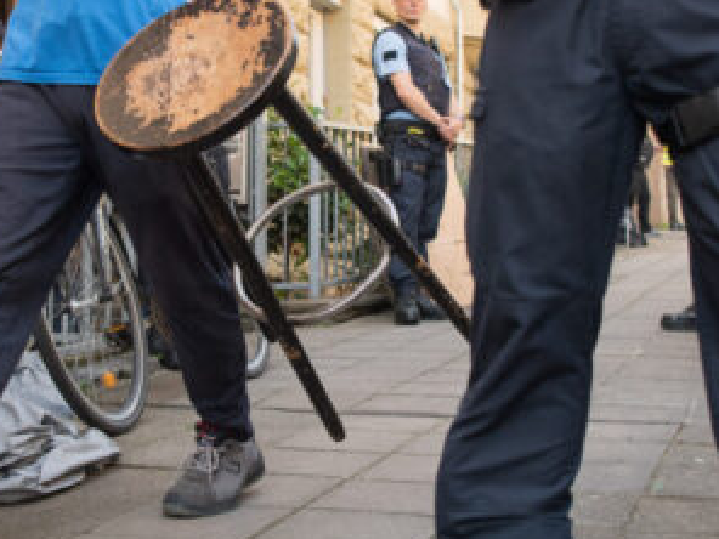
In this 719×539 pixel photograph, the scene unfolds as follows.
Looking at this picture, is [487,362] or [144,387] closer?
[487,362]

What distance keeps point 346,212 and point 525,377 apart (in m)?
6.65

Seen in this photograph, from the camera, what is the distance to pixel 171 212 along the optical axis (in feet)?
11.2

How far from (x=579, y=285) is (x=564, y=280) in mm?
27

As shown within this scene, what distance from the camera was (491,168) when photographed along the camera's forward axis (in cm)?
218

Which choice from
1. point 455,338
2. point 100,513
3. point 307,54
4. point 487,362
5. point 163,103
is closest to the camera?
point 487,362

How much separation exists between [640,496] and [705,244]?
1645mm

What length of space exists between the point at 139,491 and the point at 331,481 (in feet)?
1.75

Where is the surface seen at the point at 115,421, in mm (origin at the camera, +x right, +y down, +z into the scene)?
(-797, 497, 4483)

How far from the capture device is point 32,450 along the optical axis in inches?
153

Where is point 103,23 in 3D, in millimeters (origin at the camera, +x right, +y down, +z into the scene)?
(-606, -584, 3256)

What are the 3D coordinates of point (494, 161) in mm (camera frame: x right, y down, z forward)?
(217, -173, 2180)

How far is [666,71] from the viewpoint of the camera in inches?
81.2

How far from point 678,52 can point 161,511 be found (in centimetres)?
203

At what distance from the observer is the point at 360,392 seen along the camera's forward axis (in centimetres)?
559

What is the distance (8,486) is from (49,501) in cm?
12

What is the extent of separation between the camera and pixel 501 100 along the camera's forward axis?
2179mm

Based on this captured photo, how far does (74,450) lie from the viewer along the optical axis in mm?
3964

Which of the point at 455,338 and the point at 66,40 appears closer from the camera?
the point at 66,40

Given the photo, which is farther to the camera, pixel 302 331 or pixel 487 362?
pixel 302 331

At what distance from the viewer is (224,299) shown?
11.7 ft

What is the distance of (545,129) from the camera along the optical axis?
2117 mm

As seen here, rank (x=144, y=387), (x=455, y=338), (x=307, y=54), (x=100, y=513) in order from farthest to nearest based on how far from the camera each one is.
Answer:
1. (x=307, y=54)
2. (x=455, y=338)
3. (x=144, y=387)
4. (x=100, y=513)
